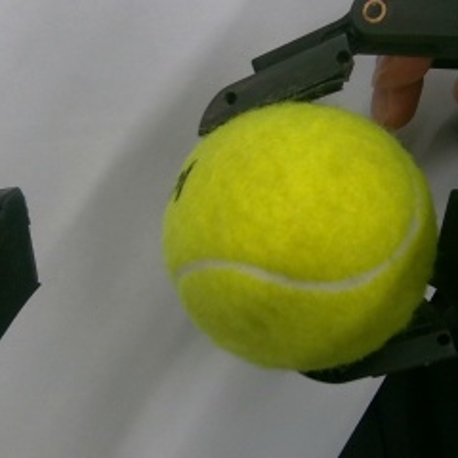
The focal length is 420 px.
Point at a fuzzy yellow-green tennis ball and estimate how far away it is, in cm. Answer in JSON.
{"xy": [300, 233], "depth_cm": 7.8}
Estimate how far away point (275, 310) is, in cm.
8.4
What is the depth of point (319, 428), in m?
0.192
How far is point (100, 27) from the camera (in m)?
0.177
